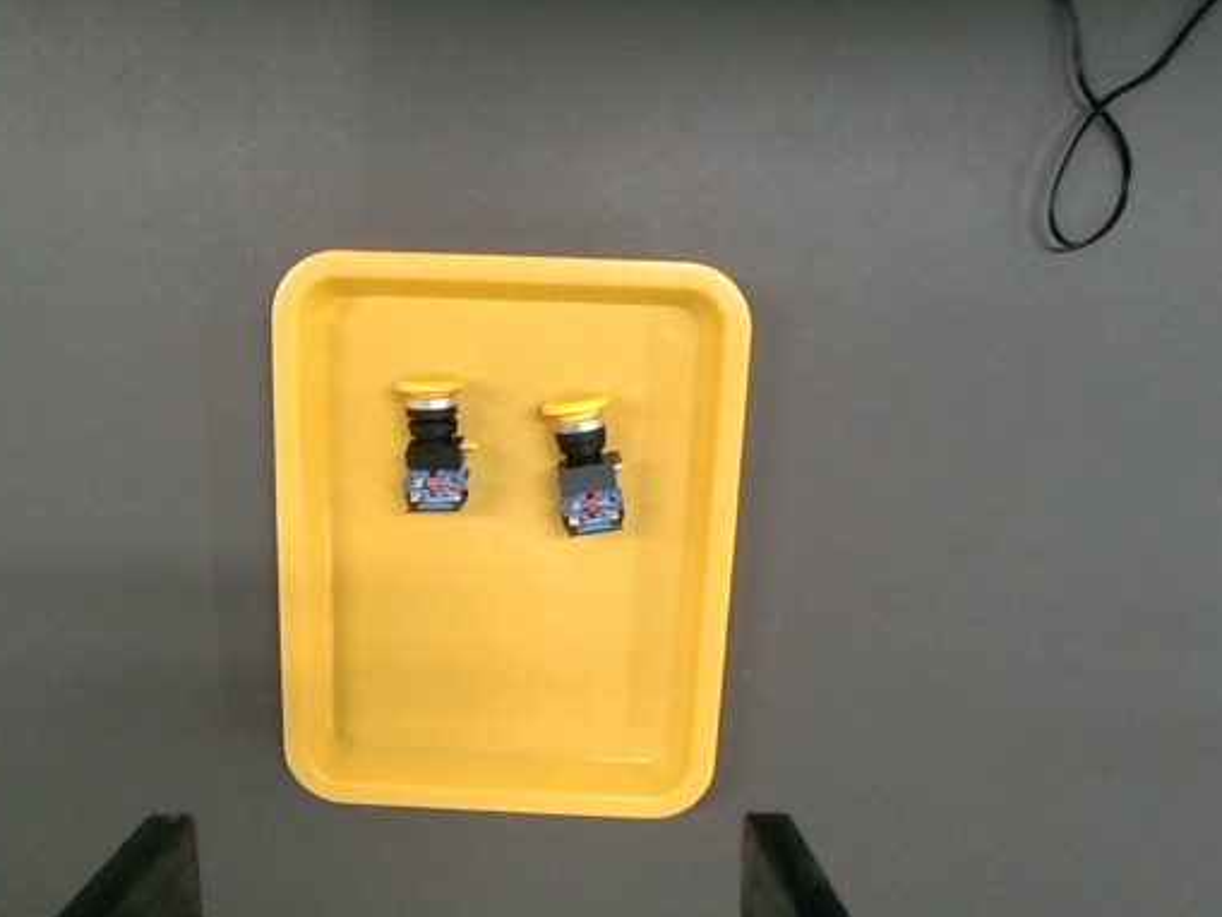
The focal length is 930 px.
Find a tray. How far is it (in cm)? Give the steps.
Location: (483, 658)
Edge pixels: (493, 809), (515, 257)
Span in pixels = √((515 - 493)² + (809 - 257)²) = 552 px
Actual span ≈ 33.3 cm
Distance from the camera = focal length × actual span / span in pixels = 930 × 33.3 / 552 = 56.1 cm
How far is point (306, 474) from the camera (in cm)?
53.8
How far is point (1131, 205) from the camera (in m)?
0.511
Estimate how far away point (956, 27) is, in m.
0.496
